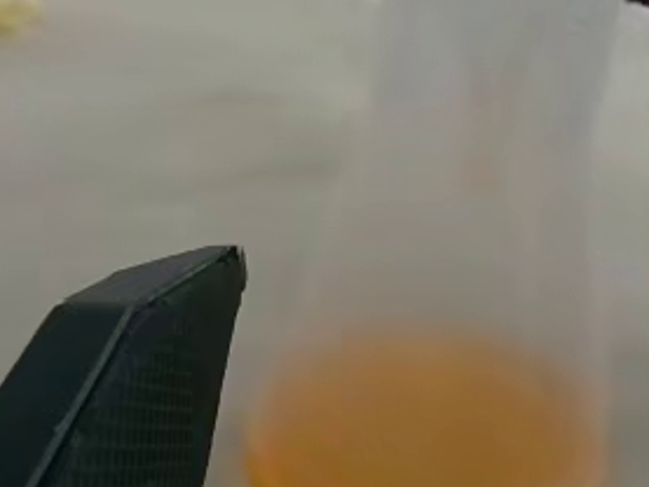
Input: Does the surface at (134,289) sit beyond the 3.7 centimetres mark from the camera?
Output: Yes
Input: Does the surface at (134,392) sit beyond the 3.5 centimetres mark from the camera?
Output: Yes
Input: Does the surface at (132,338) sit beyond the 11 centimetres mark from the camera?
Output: No
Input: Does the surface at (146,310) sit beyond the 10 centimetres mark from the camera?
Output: No
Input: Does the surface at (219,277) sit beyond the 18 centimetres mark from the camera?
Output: No
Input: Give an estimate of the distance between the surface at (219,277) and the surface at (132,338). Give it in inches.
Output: 0.8
